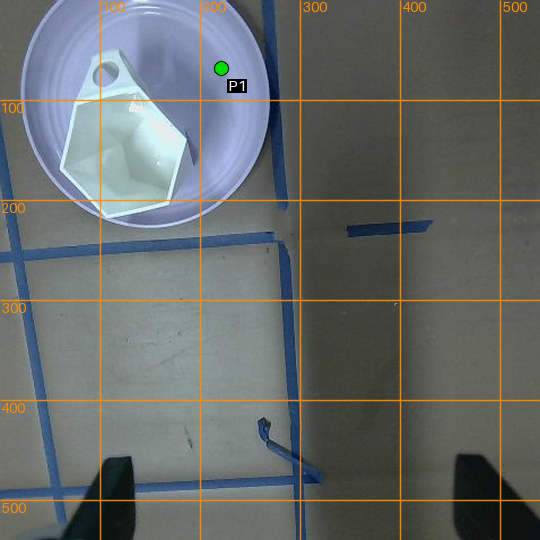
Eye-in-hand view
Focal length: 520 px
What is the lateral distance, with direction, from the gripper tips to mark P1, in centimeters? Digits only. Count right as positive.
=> -4.2
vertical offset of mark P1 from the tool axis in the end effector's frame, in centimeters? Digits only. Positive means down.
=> -19.7
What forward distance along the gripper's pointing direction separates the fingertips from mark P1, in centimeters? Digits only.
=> 29.3
